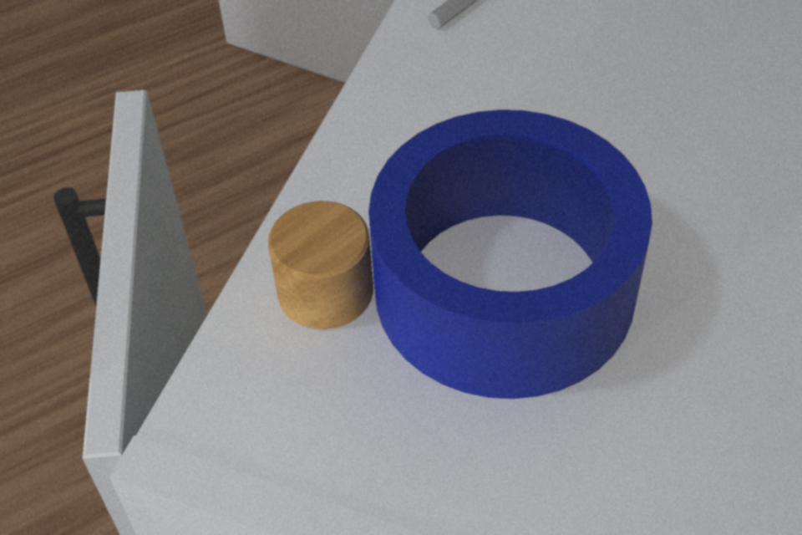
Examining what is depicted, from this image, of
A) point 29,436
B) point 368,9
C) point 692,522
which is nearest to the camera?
point 692,522

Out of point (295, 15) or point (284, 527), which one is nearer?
point (284, 527)

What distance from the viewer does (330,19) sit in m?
0.785

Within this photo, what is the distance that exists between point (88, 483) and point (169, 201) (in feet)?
0.561

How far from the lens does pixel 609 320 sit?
16.32 inches

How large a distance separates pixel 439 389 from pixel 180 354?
0.183 m

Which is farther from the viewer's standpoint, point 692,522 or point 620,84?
point 620,84

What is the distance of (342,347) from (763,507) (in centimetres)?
16.3

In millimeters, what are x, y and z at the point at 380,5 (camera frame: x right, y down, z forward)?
(-13, -169, 753)

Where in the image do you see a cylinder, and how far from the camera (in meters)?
(322, 264), 0.430 meters

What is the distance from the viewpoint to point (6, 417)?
66.6 cm

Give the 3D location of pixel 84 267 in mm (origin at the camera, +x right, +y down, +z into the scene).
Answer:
(-158, 0, 584)

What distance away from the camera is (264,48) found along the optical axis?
84.1cm

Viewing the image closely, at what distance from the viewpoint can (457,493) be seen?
40.8 centimetres

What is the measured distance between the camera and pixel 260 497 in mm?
409

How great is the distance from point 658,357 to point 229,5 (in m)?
0.492

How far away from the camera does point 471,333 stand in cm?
40.3

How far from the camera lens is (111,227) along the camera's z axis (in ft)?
1.605
